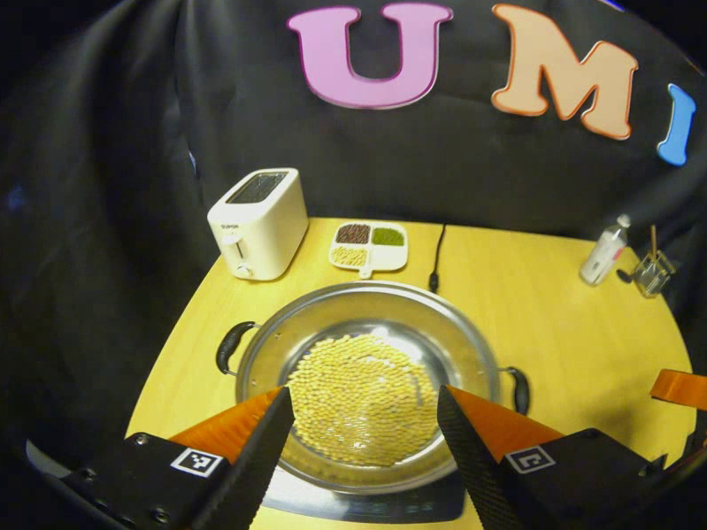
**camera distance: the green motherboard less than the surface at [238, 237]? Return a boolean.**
no green motherboard in this image

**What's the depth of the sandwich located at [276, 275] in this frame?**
not in frame

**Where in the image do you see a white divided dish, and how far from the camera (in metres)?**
[368, 247], 0.575 m

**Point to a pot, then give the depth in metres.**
[362, 385], 0.305 m

